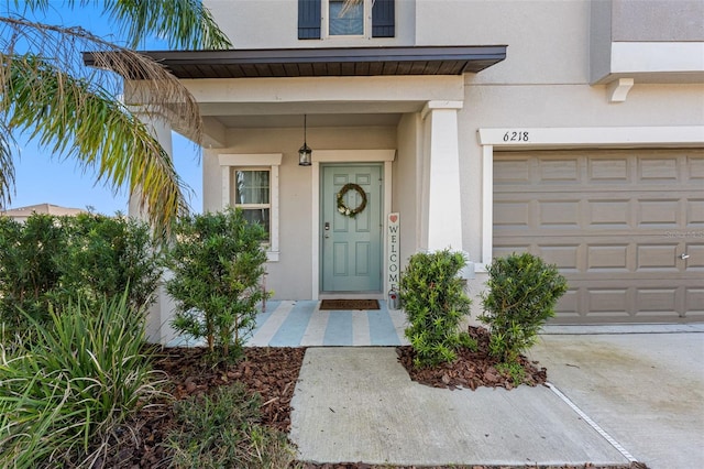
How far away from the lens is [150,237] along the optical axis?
3.52 m

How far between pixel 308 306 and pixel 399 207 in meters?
2.30

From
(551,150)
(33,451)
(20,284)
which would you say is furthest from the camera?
(551,150)

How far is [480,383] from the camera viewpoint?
3.22m

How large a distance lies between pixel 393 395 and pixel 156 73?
3.53m

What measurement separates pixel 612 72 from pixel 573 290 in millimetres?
2817

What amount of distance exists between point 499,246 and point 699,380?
231 cm

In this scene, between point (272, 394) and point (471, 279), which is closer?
point (272, 394)

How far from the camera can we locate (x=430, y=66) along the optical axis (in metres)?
3.90

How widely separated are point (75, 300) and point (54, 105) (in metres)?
1.71

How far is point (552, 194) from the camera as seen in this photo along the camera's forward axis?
480 centimetres

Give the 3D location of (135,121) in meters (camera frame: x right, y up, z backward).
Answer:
(-1.81, 0.94, -2.91)

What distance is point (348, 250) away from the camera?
6.48 metres

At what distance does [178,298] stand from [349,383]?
5.63 ft

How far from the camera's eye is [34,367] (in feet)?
7.22

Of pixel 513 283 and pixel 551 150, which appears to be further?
pixel 551 150

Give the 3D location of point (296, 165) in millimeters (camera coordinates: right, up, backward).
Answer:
(-1015, 1256, -6352)

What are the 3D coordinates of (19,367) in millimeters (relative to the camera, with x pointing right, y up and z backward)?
(-2279, -908, -2381)

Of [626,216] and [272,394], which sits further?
[626,216]

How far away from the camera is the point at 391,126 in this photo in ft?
20.7

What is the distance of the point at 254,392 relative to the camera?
2.89 m

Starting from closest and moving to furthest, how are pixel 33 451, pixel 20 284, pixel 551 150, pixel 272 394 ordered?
pixel 33 451
pixel 272 394
pixel 20 284
pixel 551 150

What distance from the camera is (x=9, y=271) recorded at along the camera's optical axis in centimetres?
347
